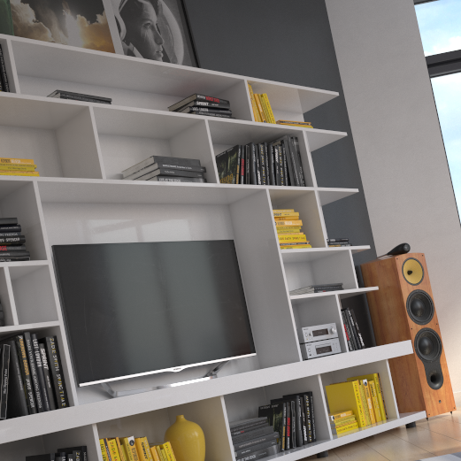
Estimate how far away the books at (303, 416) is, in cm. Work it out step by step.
Edges: (297, 393), (311, 441)
Actual size ≈ 26.5 cm
Size in the image = √((311 − 297)² + (441 − 393)²) = 50 px
Focal length ≈ 780 px
Depth = focal length × actual size ÷ size in the image = 780 × 26.5 ÷ 50 = 413.4 cm
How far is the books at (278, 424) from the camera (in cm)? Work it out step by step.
Edges: (267, 405), (288, 448)
Actual size ≈ 24.7 cm
Size in the image = √((288 − 267)² + (448 − 405)²) = 48 px
Depth = focal length × actual size ÷ size in the image = 780 × 24.7 ÷ 48 = 401.4 cm
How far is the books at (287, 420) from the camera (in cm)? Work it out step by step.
Edges: (284, 396), (296, 447)
Actual size ≈ 26.8 cm
Size in the image = √((296 − 284)² + (447 − 396)²) = 52 px
Depth = focal length × actual size ÷ size in the image = 780 × 26.8 ÷ 52 = 402.0 cm
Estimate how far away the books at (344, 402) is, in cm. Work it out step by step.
Edges: (349, 381), (359, 426)
Actual size ≈ 25.9 cm
Size in the image = √((359 − 349)² + (426 − 381)²) = 46 px
Depth = focal length × actual size ÷ size in the image = 780 × 25.9 ÷ 46 = 439.2 cm
